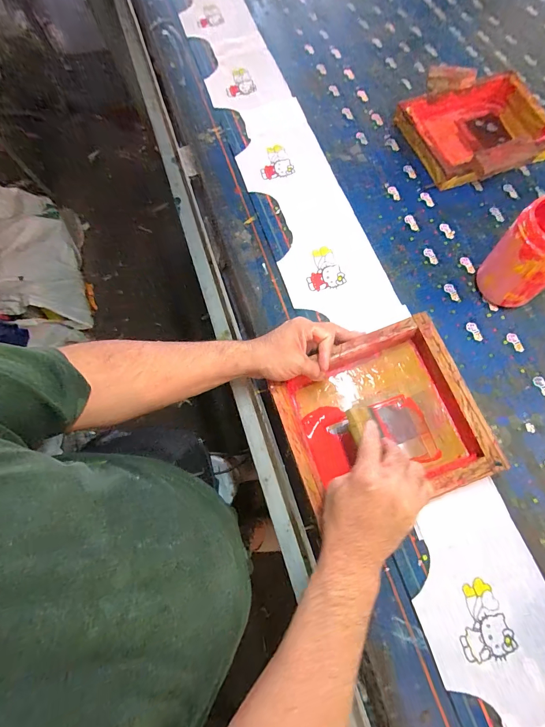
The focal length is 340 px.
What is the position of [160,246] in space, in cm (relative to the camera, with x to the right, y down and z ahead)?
(-61.9, -65.8, 201.2)

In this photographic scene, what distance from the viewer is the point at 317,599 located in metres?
0.31

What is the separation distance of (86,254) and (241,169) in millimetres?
1551

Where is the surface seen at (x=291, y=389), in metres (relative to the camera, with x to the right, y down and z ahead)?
(0.034, 0.041, 0.516)

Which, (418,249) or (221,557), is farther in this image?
(418,249)

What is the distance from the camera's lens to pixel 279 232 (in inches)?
24.36

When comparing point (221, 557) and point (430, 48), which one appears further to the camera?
point (430, 48)

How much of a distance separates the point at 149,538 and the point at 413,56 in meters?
1.05

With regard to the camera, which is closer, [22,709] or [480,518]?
[22,709]

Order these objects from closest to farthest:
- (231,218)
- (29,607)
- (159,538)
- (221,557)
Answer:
(29,607), (159,538), (221,557), (231,218)

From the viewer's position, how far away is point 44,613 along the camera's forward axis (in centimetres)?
21.1

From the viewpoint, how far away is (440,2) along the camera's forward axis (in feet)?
2.85

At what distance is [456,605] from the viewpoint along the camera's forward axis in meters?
0.40

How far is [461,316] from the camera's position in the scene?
1.741 feet

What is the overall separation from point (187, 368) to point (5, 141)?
2330 mm

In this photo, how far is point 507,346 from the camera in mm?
505

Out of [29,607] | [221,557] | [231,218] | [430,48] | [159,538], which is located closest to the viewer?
[29,607]

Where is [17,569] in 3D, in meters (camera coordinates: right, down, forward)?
(-0.149, 0.123, 0.213)

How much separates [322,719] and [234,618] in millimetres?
119

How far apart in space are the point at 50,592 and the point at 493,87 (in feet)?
3.32

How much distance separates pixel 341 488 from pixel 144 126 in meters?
2.56

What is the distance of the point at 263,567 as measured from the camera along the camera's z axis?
47.76 inches

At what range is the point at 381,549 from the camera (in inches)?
13.30
